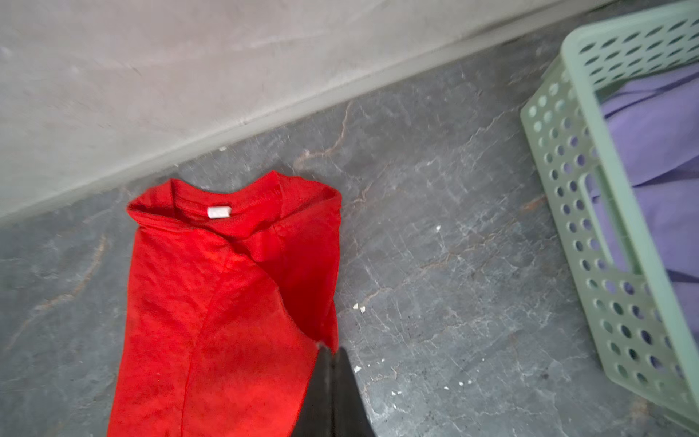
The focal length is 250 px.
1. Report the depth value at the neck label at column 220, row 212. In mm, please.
about 279 millimetres
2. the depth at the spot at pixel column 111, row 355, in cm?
about 28.2 centimetres
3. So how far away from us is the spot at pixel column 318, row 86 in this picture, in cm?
about 30.2 centimetres
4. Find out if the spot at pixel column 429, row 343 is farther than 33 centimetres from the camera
no
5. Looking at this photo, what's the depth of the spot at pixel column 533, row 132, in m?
about 0.234 metres
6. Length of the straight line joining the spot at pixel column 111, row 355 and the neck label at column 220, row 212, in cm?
about 20.0 centimetres
